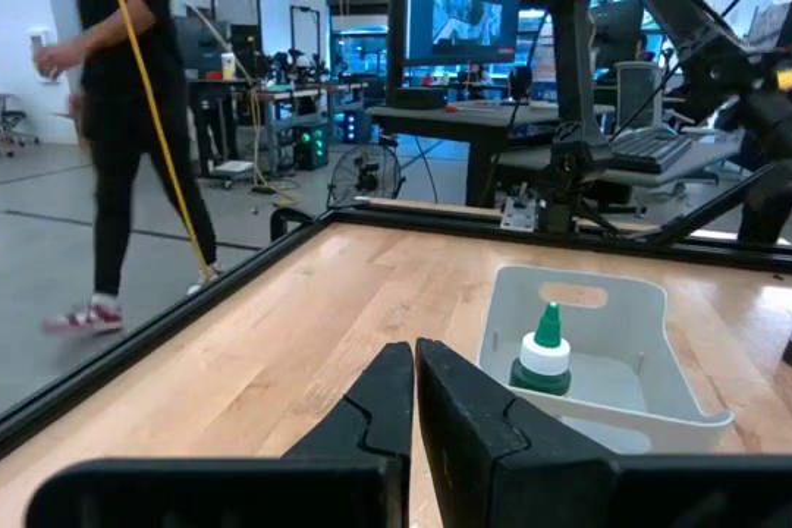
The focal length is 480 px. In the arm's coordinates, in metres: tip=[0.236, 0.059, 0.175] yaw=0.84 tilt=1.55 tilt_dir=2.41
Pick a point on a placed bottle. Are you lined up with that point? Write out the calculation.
Placed bottle: at (543, 364)
Where the gripper would land if it went straight down: below the picture
Offset right in the picture ≈ 0.094 m
Offset up in the picture ≈ 0.145 m
Picture right, in the arm's axes = (cos(yaw), sin(yaw)) = (cos(0.84), sin(0.84)) = (0.667, 0.745)
Picture up, in the arm's axes = (-sin(yaw), cos(yaw)) = (-0.745, 0.667)
Move = offset right × picture right + offset up × picture up = 0.094 × (0.667, 0.745) + 0.145 × (-0.745, 0.667) = (-0.045, 0.167) m
New position = tip + move = (0.236, 0.059) + (-0.045, 0.167) = (0.191, 0.226) m
Length of the move = √((-0.045)² + 0.167²) = 0.173 m
Lined up (within 0.02 m)? 0.173 ≥ 0.02, so no
